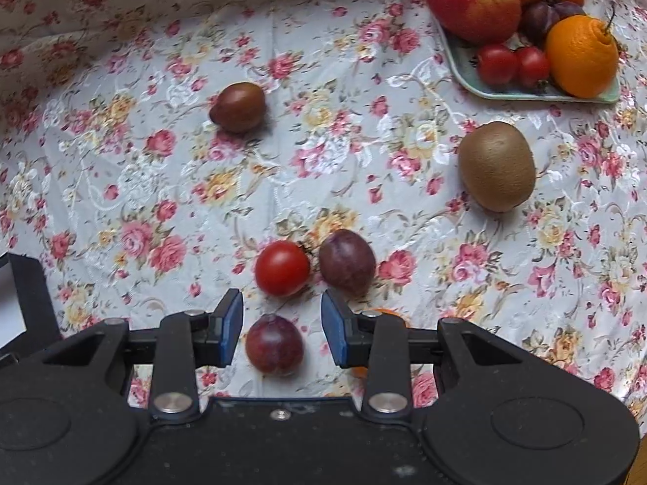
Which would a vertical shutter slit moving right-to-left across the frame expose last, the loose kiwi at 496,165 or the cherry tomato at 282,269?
the cherry tomato
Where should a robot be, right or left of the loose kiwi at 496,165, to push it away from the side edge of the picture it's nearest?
right
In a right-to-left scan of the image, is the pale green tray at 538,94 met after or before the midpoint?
before
